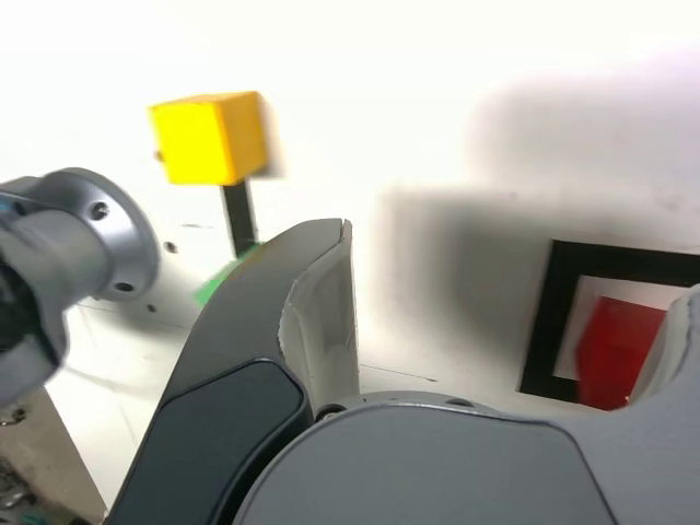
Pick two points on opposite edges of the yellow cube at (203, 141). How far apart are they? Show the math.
True span ~ 5.3 cm
Edges: (160, 148), (263, 132)
Apparent span = sqrt((263 - 160)**2 + (148 - 132)**2) = 104 px
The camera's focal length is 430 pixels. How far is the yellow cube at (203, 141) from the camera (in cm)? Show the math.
Depth = focal length * true span / apparent span = 430 * 5.3 / 104 = 21.9 cm
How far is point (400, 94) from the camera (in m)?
0.205
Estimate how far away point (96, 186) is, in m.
0.284
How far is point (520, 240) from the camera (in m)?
0.220
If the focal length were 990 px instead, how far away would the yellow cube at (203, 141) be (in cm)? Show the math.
Depth = focal length * true span / apparent span = 990 * 5.3 / 104 = 50.5 cm
